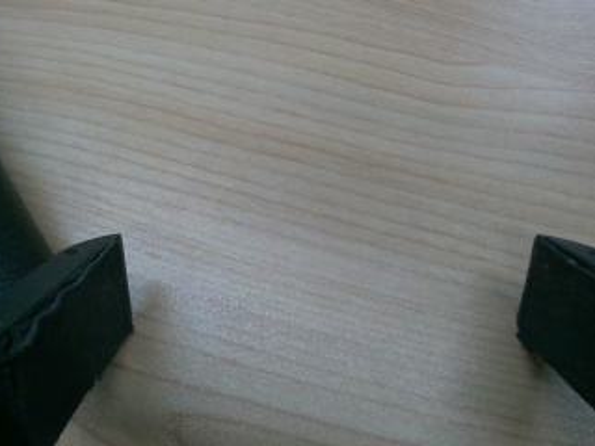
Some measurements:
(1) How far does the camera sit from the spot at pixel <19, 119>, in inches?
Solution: 4.7 in
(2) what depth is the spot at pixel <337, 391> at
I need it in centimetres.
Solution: 8.8 cm
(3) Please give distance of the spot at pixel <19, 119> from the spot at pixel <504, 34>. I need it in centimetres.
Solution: 16.1 cm
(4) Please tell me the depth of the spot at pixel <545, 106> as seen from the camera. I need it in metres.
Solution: 0.126 m
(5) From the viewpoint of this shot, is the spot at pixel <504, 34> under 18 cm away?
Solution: yes
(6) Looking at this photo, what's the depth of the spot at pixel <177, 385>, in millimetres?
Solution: 87 mm
